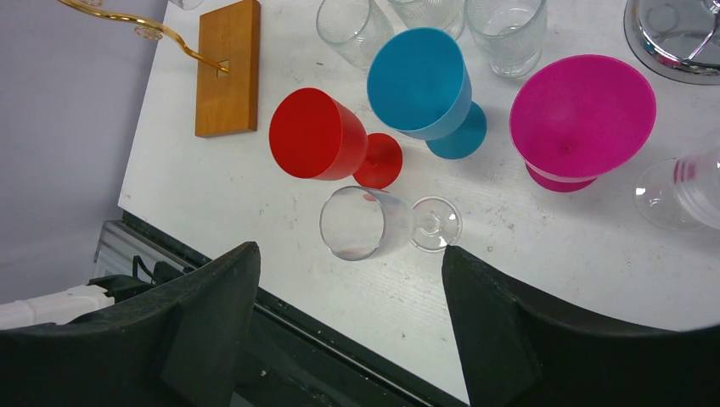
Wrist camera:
depth excess of the spot at pixel <586, 119> over the spot at pixel <630, 84> (metres): 0.060
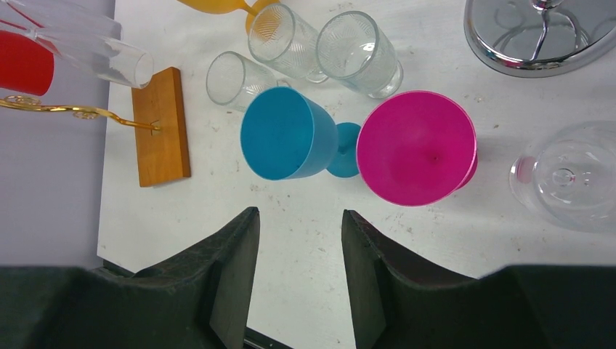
depth excess of the spot at pixel <134, 73> over the spot at pixel <260, 17> (metres): 0.106
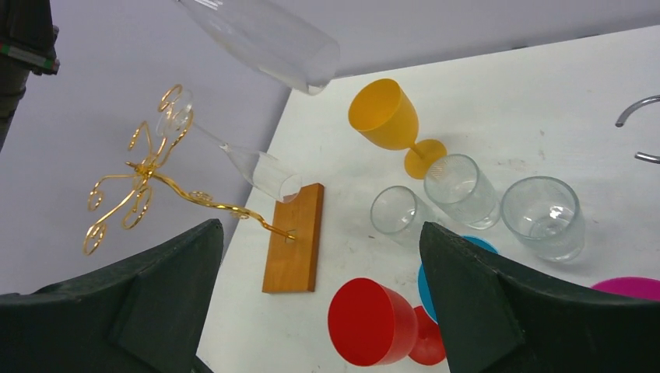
depth excess of the spot at pixel <75, 229> over the spot at pixel <130, 317> (metres): 0.533
